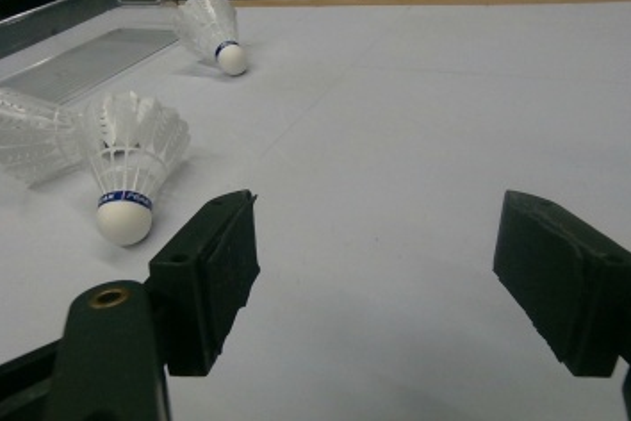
(1) Quick check: width of the white plastic shuttlecock seen at [134, 165]?
Solution: 5.0 centimeters.
